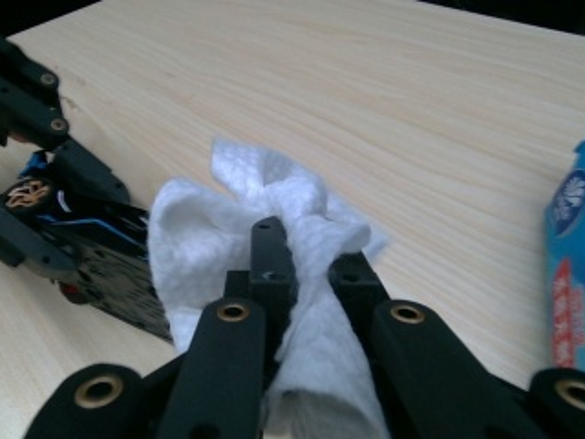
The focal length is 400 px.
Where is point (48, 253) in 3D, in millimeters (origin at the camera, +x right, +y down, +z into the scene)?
(-95, 13, 147)

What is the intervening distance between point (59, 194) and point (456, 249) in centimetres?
18.9

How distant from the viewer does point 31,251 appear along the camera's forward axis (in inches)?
5.66

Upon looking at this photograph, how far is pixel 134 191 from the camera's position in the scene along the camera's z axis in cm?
24.6

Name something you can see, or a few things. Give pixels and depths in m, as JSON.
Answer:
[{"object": "car", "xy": [101, 247], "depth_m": 0.142}, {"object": "crumpled white wipe", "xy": [236, 227], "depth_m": 0.116}]

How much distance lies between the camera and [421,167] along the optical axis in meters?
0.254

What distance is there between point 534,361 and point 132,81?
34.5cm

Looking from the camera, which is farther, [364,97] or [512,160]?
[364,97]

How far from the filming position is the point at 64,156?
16.0 centimetres

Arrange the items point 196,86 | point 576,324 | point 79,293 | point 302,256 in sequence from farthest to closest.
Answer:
point 196,86, point 79,293, point 576,324, point 302,256

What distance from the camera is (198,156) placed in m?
0.268

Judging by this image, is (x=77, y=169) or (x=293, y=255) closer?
(x=293, y=255)

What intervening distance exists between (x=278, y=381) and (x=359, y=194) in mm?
183

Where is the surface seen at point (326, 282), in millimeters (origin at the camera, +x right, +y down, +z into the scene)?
(7, 13, 84)

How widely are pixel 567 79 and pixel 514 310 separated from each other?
0.723 ft

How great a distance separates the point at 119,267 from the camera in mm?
148

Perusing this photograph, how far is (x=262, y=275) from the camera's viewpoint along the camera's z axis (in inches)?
3.05

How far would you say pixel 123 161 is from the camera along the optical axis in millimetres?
266
